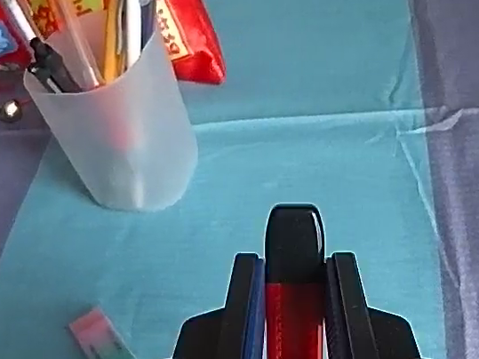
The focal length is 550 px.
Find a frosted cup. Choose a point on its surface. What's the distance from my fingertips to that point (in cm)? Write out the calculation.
Where the fingertips would meet: pixel (297, 278), depth ≈ 12.9 cm
Frosted cup: pixel (127, 135), depth ≈ 26.2 cm
Ahead = object depth - fingertip depth = 26.2 - 12.9 = 13.3 cm
Right of the fingertips ≈ -8.2 cm
Down from the fingertips ≈ -3.2 cm
Straight-line distance = sqrt(ahead^2 + right^2 + down^2) = sqrt(13.3^2 + (-8.2)^2 + (-3.2)^2) = 15.9 cm
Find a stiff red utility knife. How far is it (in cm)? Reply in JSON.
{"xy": [295, 267], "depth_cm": 11.3}
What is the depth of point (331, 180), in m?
0.30
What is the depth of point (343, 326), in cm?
9.1
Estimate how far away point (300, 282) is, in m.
0.11
